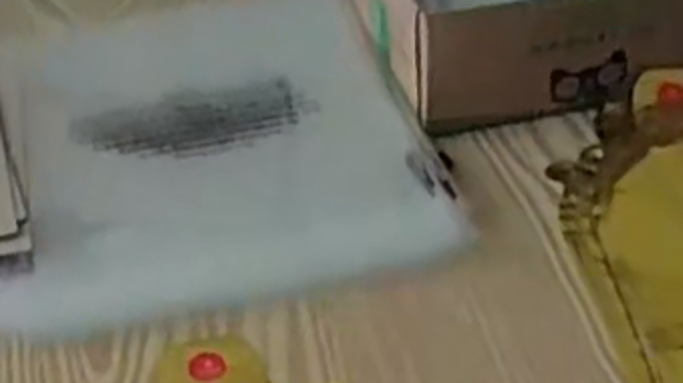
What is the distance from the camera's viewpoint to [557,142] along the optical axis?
1.967 feet

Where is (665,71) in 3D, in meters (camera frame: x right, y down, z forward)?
(0.165, -0.061, 0.605)

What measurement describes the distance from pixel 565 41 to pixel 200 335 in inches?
9.33

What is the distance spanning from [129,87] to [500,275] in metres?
0.234

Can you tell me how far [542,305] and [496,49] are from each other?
0.144 meters

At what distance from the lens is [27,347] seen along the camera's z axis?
0.494m

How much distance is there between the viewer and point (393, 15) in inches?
24.05

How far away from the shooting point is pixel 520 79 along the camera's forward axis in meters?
0.594

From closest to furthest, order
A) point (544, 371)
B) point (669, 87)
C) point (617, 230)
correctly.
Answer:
point (544, 371), point (617, 230), point (669, 87)

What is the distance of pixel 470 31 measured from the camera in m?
0.575

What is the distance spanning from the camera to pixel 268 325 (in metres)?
0.500

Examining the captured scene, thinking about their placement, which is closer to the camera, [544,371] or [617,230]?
[544,371]

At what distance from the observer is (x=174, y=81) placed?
2.081 feet

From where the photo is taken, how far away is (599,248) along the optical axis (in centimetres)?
53.4

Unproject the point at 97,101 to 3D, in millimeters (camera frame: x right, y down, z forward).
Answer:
(-128, -47, 615)

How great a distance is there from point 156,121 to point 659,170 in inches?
9.92

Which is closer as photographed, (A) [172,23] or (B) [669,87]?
(B) [669,87]

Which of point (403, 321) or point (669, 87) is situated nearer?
point (403, 321)

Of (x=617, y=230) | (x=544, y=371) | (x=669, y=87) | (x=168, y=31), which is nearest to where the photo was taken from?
(x=544, y=371)

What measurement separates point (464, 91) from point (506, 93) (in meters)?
0.024

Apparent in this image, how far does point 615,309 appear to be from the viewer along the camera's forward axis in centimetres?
50.3

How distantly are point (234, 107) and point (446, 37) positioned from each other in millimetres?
118

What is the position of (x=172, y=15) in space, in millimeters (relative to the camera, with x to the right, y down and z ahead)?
(-103, -107, 710)
